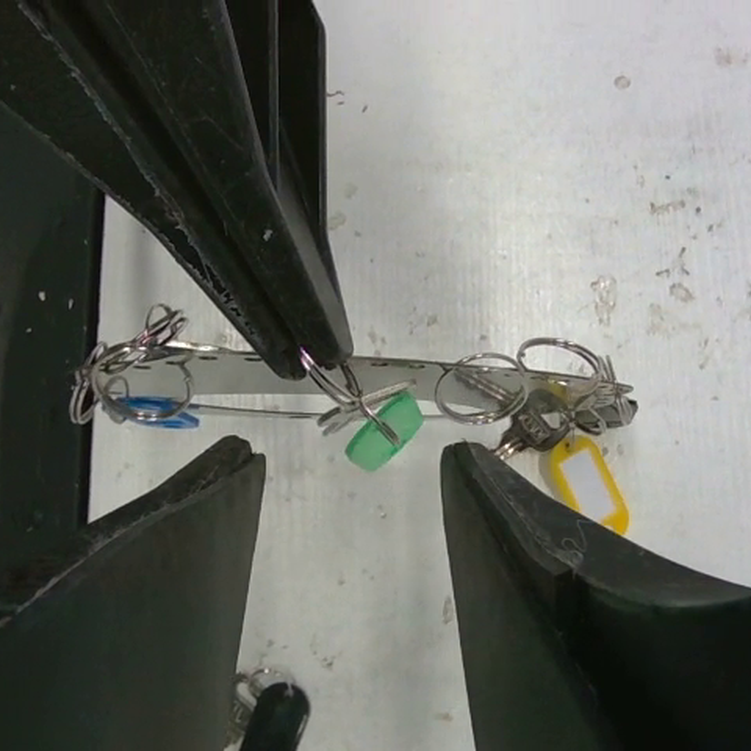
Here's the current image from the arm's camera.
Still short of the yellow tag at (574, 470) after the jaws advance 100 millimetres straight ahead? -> no
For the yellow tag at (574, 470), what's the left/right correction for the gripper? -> right: 9 centimetres
